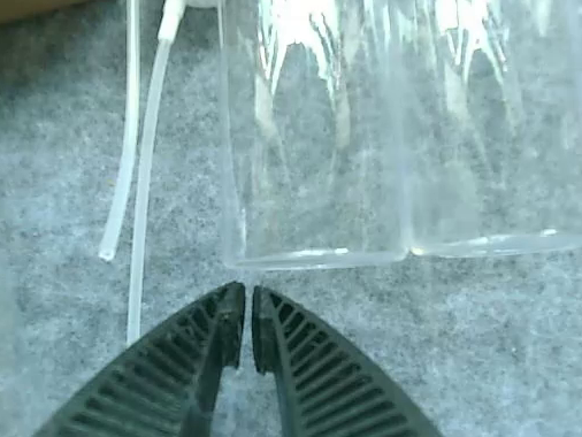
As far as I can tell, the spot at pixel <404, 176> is 14.1 cm from the camera.
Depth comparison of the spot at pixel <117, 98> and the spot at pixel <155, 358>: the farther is the spot at pixel <117, 98>.
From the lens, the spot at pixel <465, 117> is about 14.2 cm away.
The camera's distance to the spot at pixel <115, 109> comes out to 14.4 cm.
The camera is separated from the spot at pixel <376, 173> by 14.1 cm.
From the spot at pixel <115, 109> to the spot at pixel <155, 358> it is 7.6 cm.
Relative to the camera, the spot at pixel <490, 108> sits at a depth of 14.3 cm.
